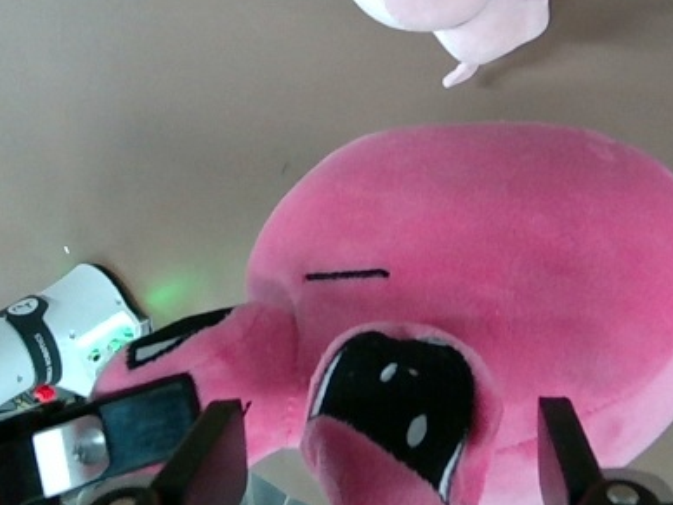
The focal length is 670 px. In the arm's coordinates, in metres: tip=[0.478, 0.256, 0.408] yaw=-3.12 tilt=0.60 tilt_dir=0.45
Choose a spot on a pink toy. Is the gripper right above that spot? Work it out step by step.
Pink toy: pixel (451, 275)
Spot straight below the gripper: (421, 390)
Error right in the image: about -0.015 m (measured in the arm's xy plane; from this camera angle, the point appears right of the landing spot)
Error up in the image: about 0.009 m
Image right, in the arm's axes = (cos(yaw), sin(yaw)) = (cos(-3.12), sin(-3.12)) = (-1.000, -0.022)
Image up, in the arm's axes = (-sin(yaw), cos(yaw)) = (0.022, -1.000)
Move = error right * image right + error up * image up = -0.015 * (-1.000, -0.022) + 0.009 * (0.022, -1.000) = (0.015, -0.009) m
Target = tip + move = (0.478, 0.256) + (0.015, -0.009) = (0.493, 0.247) m
Distance to move = sqrt(0.015^2 + (-0.009)^2) = 0.017 m
Lined up (within 0.02 m)? 0.017 < 0.02, so yes
